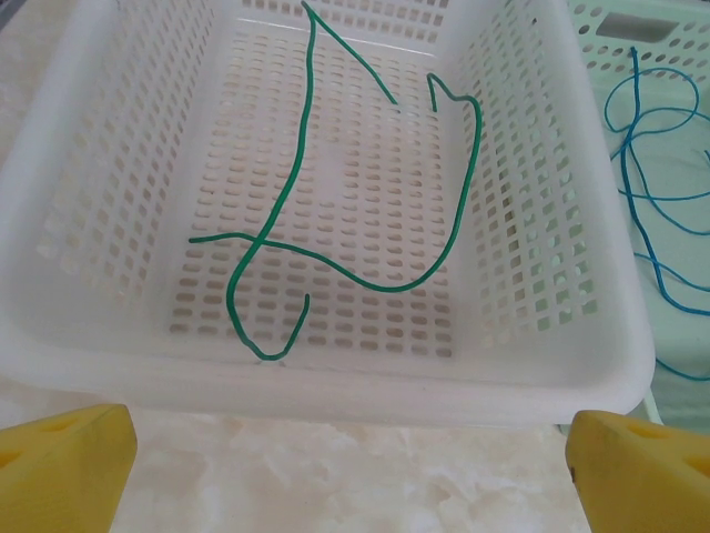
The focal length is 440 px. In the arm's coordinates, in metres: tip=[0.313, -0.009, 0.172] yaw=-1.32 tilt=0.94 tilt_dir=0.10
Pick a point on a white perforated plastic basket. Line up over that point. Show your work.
White perforated plastic basket: pixel (333, 388)
Going straight down, the gripper lands at: (287, 464)
Error right in the image: about 0.005 m
Error up in the image: about 0.019 m
Image right, in the arm's axes = (cos(yaw), sin(yaw)) = (cos(-1.32), sin(-1.32)) = (0.248, -0.969)
Image up, in the arm's axes = (-sin(yaw), cos(yaw)) = (0.969, 0.248)
Move = error right * image right + error up * image up = 0.005 * (0.248, -0.969) + 0.019 * (0.969, 0.248) = (0.020, 0.000) m
Target = tip + move = (0.313, -0.009) + (0.020, 0.000) = (0.333, -0.009) m
Length of the move = sqrt(0.020^2 + 0.000^2) = 0.02000 m
Lined up before the move (within 0.02 m)? 0.02000 >= 0.02, so no
